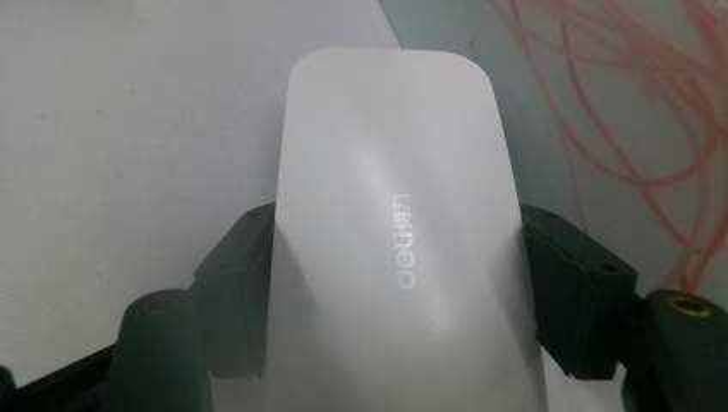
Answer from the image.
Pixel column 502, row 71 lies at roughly 12.7 centimetres from the camera.
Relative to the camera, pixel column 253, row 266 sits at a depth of 7.0 centimetres.
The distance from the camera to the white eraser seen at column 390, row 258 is 7.7 centimetres.
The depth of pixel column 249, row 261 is 7.0 centimetres.
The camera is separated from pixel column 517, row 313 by 7.5 centimetres.
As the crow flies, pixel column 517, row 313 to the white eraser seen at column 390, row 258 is 2.8 centimetres.
